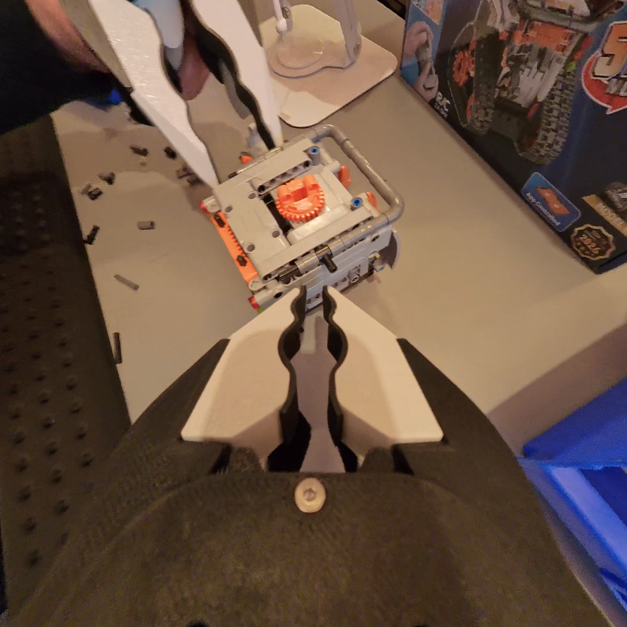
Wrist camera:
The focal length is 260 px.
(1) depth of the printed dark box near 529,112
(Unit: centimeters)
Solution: It's roughly 21.0 centimetres from the lens.
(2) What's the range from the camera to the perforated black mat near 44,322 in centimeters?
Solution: It's roughly 24.6 centimetres from the lens.
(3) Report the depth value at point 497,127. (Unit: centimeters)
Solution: Roughly 24.0 centimetres.
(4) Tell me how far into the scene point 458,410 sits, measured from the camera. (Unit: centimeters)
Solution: That's 7.0 centimetres.
